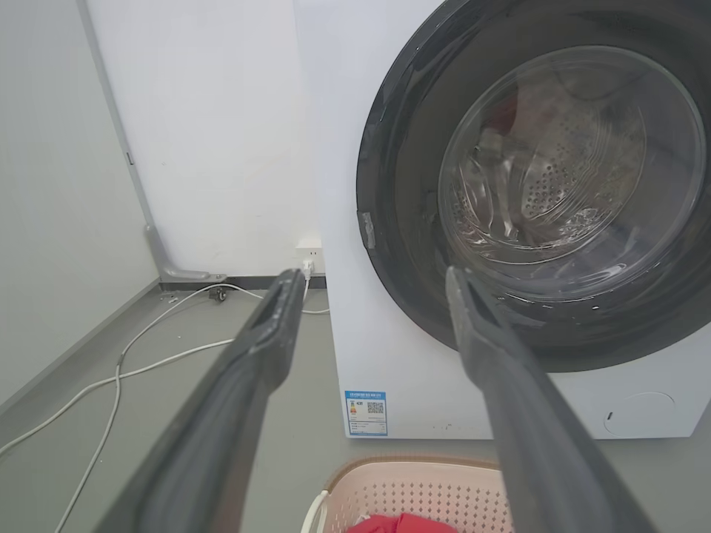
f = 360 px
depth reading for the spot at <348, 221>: 46.4cm
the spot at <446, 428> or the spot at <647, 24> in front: The spot at <647, 24>
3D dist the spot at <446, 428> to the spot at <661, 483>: 36.1cm
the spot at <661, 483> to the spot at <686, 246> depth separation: 15.2cm
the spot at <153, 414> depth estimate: 84.1cm
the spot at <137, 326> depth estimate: 117.9cm
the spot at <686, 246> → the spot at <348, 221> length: 41.4cm
